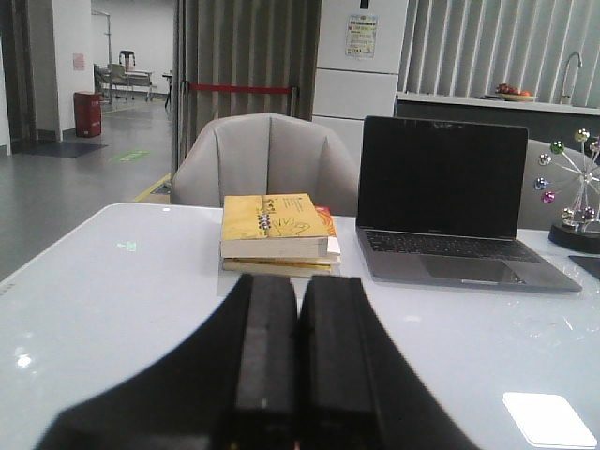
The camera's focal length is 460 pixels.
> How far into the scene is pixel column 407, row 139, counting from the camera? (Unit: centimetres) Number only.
82
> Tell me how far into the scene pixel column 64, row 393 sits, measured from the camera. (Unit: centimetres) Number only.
39
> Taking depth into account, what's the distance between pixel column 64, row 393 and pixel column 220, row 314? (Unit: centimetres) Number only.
38
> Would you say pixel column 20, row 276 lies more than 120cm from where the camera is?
No
